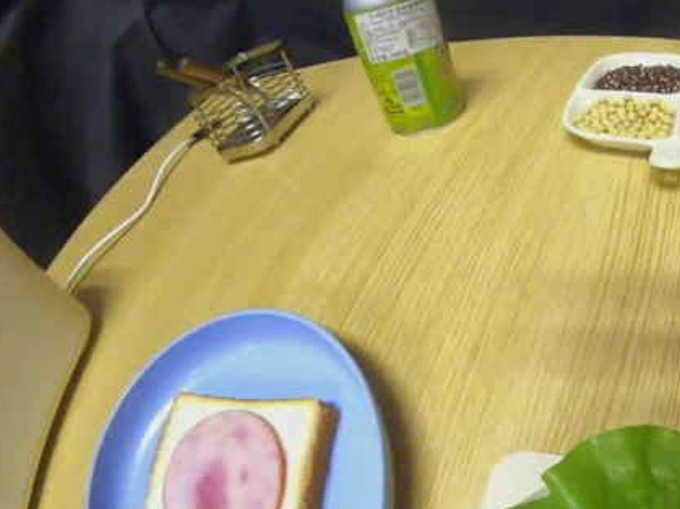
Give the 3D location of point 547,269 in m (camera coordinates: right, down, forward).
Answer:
(0.110, 0.008, 0.268)

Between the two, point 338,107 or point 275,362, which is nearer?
point 275,362

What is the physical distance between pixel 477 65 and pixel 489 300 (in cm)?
35.1

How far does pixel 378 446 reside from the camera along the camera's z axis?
0.197 meters

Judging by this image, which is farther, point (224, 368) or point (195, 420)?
point (224, 368)

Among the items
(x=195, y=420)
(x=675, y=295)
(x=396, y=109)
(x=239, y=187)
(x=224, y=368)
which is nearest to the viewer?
(x=675, y=295)

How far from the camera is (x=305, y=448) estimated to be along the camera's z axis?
8.79 inches

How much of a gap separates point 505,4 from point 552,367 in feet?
1.886

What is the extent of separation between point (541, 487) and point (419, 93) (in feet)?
1.090

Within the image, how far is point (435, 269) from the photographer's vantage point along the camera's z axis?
30.7 cm

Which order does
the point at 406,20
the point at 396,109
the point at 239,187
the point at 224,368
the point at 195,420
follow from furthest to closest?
the point at 239,187 > the point at 396,109 > the point at 406,20 > the point at 224,368 > the point at 195,420

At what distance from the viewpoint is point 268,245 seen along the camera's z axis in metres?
0.412

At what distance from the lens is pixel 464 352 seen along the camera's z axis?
0.255 metres

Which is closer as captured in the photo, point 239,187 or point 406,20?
point 406,20

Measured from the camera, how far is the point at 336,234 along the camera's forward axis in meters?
0.378

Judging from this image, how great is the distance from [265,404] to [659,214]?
23.9 cm

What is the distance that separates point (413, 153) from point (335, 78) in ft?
0.907

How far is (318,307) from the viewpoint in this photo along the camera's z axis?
13.09 inches

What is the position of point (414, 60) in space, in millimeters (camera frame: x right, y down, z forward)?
(36, -165, 378)

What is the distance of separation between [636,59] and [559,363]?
13.17 inches

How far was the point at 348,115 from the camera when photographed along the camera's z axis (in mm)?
520

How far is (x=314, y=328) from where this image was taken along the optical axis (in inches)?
10.06

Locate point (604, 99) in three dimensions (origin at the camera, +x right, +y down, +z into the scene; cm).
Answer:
(17.2, -13.9, 34.5)
